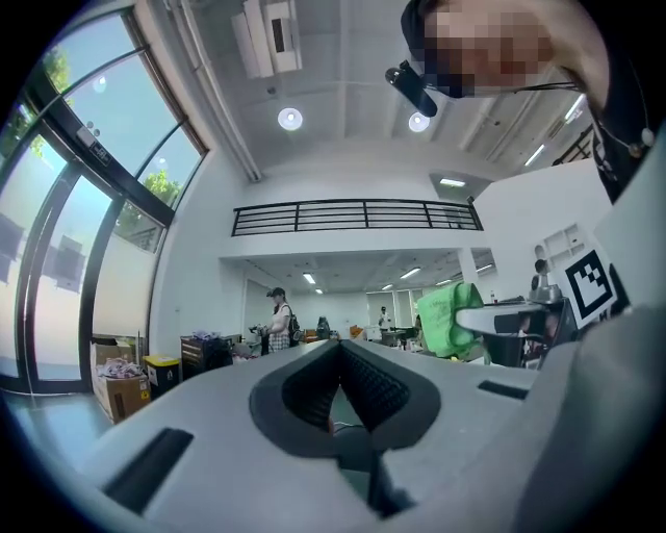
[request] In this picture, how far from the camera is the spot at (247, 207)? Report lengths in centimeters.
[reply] 330.4 cm.
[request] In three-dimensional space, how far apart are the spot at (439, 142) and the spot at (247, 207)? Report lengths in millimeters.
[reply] 6138 mm.
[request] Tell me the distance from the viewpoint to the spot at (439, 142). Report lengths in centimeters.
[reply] 378.9 cm.
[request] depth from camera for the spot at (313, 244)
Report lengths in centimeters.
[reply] 287.5 cm.
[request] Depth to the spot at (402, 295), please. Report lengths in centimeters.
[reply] 614.7 cm.
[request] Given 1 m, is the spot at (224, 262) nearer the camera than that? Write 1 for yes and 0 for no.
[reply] 0
